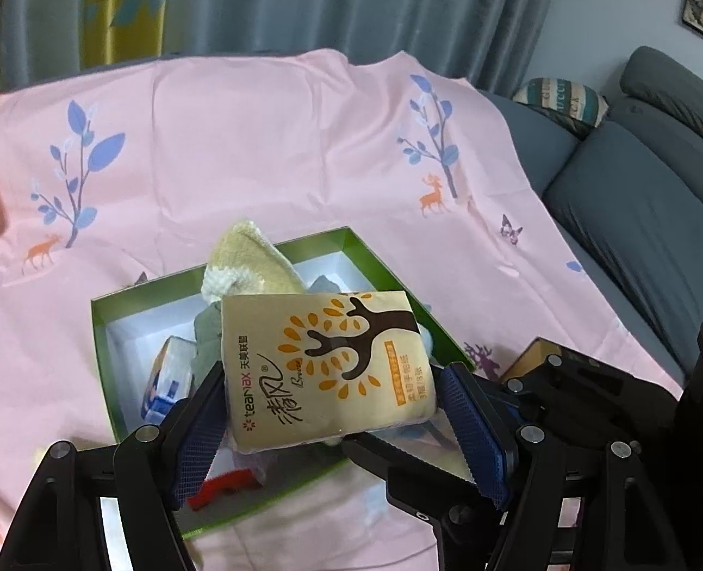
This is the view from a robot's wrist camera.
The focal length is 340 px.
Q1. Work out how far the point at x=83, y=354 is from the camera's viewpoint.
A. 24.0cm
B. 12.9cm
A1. A

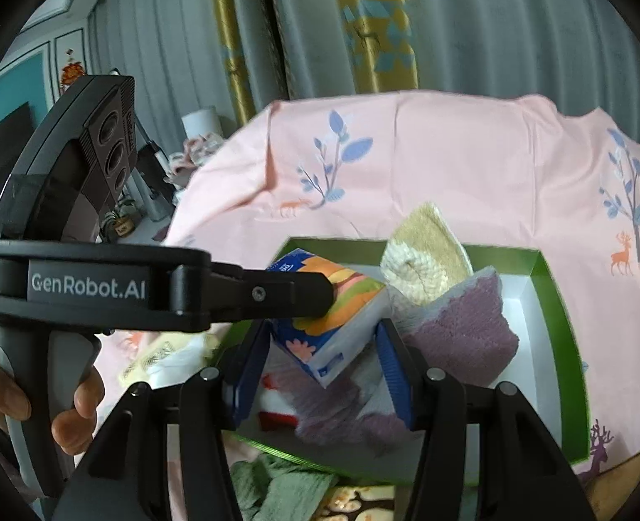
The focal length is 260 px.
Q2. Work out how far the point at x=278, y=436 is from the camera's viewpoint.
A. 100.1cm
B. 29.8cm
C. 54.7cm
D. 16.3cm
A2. D

